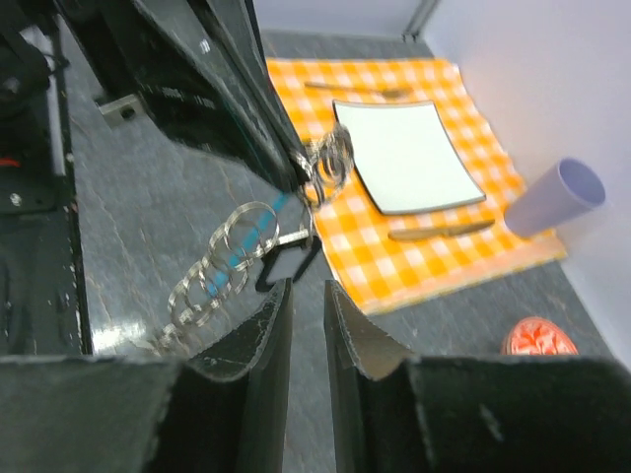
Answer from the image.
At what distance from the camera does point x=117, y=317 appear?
40.5 cm

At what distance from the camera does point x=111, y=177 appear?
47.5 cm

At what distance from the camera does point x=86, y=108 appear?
50.9 cm

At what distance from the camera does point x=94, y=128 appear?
50.0 cm

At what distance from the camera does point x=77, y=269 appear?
41.4 cm

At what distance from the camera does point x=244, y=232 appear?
49.5 cm

